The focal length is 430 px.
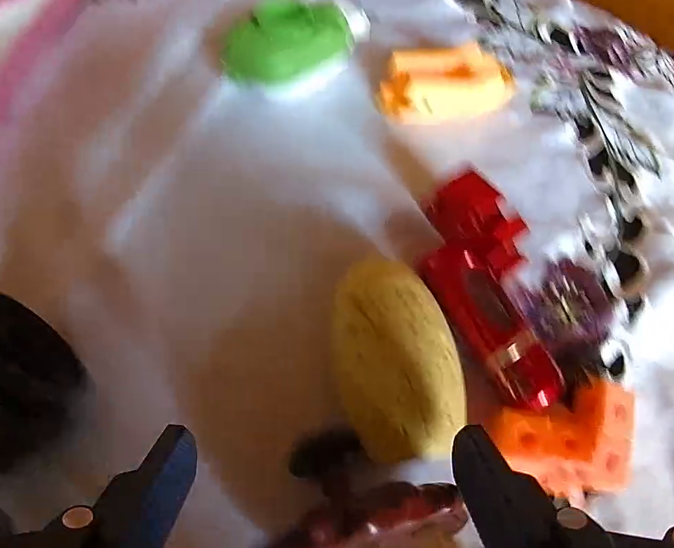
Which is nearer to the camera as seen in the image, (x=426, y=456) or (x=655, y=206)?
(x=426, y=456)

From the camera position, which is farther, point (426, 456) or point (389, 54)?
point (389, 54)

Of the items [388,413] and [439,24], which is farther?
[439,24]

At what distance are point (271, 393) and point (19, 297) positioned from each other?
0.128m

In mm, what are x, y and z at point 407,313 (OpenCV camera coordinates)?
(23, 13, 142)

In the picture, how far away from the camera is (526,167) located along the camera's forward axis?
7.82 inches

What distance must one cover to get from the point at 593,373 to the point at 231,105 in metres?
0.212

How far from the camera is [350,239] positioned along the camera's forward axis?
0.179m

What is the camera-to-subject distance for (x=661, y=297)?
17.0 centimetres

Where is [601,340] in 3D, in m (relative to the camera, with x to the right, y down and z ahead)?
(0.116, 0.027, 0.162)

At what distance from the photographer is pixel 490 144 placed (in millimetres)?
203

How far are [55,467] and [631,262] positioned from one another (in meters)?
0.276

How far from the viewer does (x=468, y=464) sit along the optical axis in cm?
9.2

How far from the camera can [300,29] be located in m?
0.183

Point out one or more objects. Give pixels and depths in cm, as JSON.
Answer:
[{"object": "yellow oval brush", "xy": [395, 357], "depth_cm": 13.4}, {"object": "orange block", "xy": [570, 441], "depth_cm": 12.8}, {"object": "dark red perfume bottle", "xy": [374, 532], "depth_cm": 10.4}]

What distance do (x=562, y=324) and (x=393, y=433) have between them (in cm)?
9.2

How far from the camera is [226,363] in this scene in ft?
0.511

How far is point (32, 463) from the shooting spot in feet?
0.433
